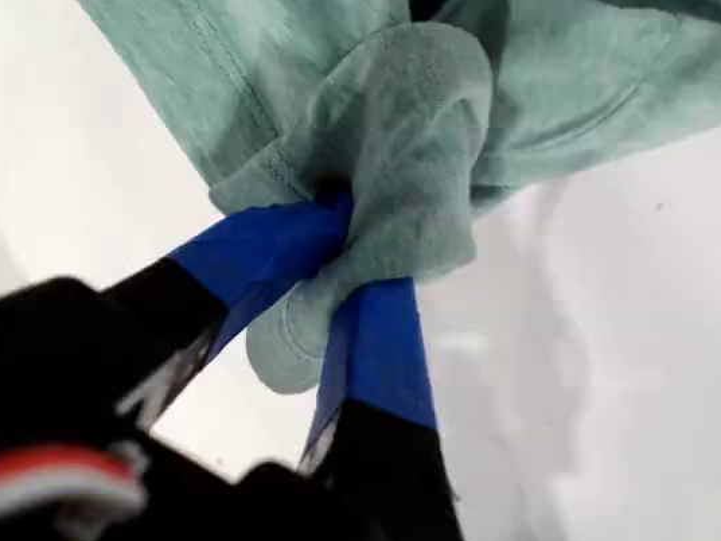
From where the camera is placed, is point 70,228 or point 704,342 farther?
point 70,228

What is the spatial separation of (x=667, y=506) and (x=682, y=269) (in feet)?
0.325

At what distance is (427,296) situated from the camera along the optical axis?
0.240 meters

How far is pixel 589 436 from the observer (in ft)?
0.812

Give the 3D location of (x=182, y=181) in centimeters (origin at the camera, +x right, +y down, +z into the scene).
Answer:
(-6.9, -3.5, 25.6)

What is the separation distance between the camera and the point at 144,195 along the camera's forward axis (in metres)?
0.266

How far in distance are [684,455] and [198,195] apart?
20.2 cm

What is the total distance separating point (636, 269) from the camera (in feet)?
0.689

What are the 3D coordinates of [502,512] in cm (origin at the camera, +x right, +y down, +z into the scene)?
(6.0, 10.2, 28.2)

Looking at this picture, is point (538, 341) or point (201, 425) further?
point (201, 425)

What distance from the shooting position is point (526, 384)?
24.5 cm

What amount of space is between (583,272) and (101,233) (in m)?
0.199

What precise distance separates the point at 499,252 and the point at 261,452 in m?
0.162

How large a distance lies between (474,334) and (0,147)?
218 millimetres

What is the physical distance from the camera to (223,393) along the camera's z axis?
0.305m

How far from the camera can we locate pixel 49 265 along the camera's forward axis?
313mm

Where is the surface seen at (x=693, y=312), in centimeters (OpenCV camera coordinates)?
(10.5, 1.3, 21.0)

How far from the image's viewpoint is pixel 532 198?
0.208 metres

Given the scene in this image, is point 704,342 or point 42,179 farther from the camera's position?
point 42,179

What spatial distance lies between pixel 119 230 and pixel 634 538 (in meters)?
0.244

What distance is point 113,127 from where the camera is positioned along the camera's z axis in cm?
25.6
